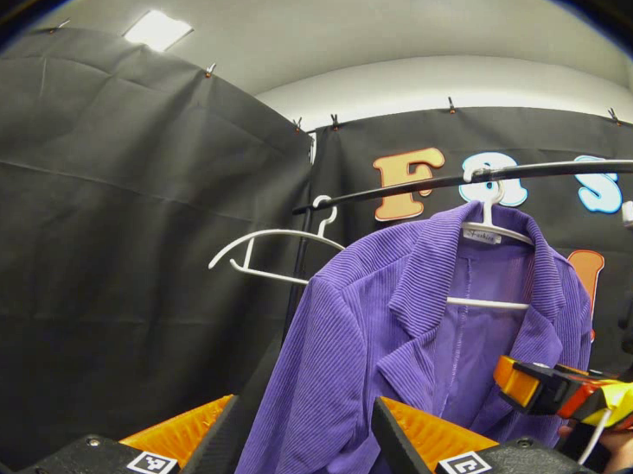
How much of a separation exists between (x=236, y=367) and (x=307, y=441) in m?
0.732

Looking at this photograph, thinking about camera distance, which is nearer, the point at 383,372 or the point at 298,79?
the point at 383,372

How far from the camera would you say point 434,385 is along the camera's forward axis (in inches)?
8.77

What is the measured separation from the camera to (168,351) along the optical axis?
2.127 ft

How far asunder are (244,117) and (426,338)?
44.02 inches

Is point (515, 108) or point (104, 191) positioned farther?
point (515, 108)

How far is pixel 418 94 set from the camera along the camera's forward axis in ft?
5.888

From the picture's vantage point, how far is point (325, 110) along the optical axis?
7.340 feet

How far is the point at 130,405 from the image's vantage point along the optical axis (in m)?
0.502

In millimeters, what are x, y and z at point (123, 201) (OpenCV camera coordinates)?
(-532, -130, 629)

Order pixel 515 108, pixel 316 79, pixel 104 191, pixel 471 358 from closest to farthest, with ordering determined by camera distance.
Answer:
pixel 471 358 < pixel 104 191 < pixel 515 108 < pixel 316 79

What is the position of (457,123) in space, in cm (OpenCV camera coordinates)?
(54.3, -52.2, 89.4)

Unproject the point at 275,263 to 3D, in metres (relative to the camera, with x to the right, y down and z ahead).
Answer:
(-0.156, 0.114, 1.032)

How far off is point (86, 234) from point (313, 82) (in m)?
2.635

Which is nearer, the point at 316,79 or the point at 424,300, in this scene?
the point at 424,300

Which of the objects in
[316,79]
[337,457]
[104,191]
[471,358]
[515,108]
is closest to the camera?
[337,457]

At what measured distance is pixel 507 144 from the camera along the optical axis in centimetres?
74.9

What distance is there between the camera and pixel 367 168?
1.098 m

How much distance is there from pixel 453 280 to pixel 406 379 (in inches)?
5.56

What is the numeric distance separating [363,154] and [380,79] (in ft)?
4.982

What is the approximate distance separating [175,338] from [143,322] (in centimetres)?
11.1

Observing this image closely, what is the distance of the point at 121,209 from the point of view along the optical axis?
623mm

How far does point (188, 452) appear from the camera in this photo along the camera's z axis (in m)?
0.061
